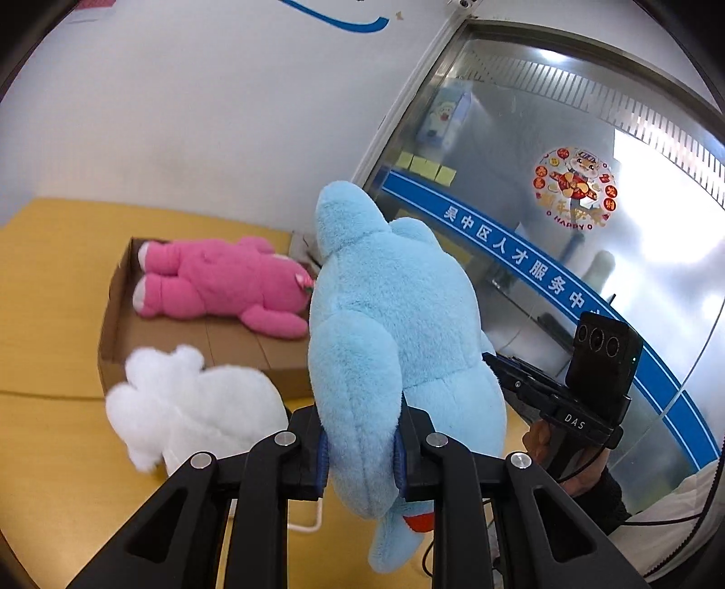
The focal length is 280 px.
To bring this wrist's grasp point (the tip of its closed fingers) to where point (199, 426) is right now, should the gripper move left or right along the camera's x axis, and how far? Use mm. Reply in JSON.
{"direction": "left", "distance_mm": 132}

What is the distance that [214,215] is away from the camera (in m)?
0.90

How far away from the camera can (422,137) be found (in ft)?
3.43

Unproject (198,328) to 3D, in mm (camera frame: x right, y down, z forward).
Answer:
(-280, 29, 431)

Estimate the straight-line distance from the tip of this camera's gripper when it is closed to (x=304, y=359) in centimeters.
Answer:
39.4

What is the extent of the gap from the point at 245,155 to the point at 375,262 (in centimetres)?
97.3

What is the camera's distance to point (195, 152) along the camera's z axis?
2.315 feet

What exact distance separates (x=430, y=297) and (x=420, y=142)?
1215 millimetres

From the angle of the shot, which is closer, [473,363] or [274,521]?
[274,521]

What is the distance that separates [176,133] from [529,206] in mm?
1179

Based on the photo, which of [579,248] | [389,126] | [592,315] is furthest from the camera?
[389,126]

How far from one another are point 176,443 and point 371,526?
0.26m

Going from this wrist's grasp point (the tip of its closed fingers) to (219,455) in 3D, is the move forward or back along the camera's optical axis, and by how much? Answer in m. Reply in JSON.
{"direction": "forward", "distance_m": 0.062}

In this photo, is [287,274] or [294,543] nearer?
[294,543]

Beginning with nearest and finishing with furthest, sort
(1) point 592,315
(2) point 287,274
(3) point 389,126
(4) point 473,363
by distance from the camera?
(4) point 473,363 → (1) point 592,315 → (2) point 287,274 → (3) point 389,126

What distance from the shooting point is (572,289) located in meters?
0.65

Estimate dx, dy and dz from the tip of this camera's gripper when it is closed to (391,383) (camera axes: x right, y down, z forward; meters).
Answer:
(0.012, -0.009, -0.034)

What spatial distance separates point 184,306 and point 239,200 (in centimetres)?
68.0

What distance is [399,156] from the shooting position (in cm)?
112.9

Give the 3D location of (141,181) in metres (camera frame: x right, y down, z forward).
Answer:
(-0.726, -0.436, 0.642)

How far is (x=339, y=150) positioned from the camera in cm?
101.9

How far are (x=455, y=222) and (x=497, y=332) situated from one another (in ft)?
1.38

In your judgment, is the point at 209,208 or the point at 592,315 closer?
the point at 592,315

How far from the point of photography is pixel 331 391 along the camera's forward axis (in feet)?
0.31

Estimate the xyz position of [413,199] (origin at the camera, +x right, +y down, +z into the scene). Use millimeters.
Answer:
(227, -467, 1075)

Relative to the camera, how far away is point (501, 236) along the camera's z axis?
0.82m

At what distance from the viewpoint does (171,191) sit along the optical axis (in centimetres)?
73.8
